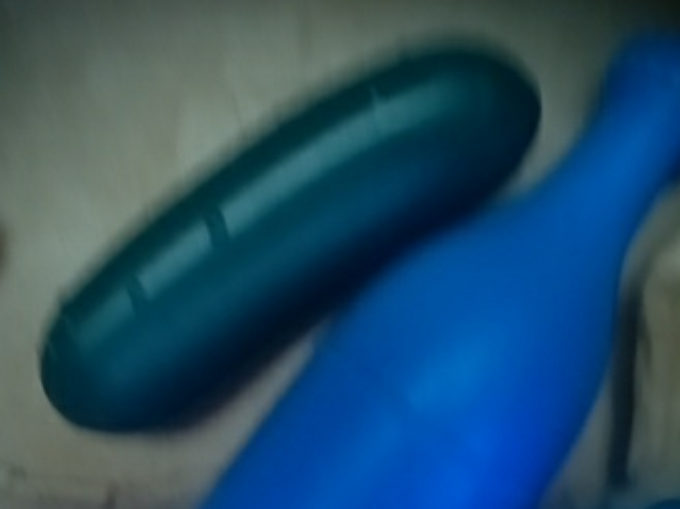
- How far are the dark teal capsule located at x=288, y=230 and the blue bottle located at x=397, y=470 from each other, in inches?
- 1.2in.
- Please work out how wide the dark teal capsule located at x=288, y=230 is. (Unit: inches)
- 0.9in.
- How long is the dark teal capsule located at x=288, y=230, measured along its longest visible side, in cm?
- 7.1cm.
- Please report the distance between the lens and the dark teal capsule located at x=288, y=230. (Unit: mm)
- 81mm.
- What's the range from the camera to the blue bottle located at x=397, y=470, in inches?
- 2.9in.
